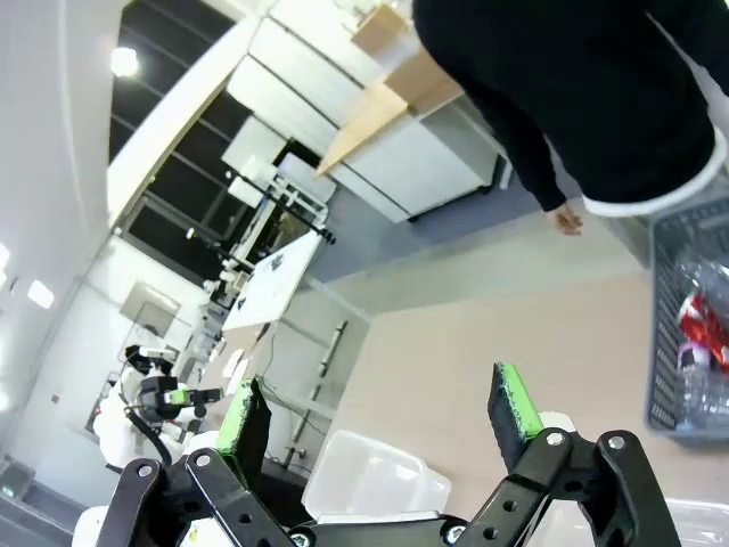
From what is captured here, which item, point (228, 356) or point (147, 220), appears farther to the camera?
point (147, 220)

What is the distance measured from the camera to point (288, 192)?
416.3cm

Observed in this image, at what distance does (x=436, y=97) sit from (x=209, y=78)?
11.252 ft

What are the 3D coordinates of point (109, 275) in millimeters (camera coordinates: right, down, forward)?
(-2664, -70, 3760)

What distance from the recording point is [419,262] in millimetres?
2831

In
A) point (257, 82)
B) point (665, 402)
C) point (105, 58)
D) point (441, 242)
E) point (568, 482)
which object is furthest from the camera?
point (257, 82)

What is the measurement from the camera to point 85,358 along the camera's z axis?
347.1 cm

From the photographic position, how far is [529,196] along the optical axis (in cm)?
225.0

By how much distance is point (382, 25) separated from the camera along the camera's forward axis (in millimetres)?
1743

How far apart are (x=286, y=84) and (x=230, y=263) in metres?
1.897

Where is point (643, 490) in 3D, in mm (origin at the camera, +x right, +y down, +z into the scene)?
(64, 48, 71)

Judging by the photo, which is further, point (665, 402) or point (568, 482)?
point (665, 402)

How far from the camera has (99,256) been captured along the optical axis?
3721mm

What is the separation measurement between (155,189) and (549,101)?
4.428 metres

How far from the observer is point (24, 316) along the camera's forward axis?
8.022 ft

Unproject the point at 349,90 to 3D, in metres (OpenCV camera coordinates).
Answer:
(-0.152, -1.822, 3.665)

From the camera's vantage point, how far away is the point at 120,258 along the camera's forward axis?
12.587 ft

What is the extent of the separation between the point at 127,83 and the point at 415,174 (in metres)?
3.524

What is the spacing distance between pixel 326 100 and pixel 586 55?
3.807m

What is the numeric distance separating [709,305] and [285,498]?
6.082 ft

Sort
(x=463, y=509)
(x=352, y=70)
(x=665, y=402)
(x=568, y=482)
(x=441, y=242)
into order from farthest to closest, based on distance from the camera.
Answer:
(x=352, y=70) > (x=441, y=242) > (x=463, y=509) > (x=665, y=402) > (x=568, y=482)

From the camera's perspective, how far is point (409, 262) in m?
2.944

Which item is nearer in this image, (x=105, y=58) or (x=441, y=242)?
(x=105, y=58)
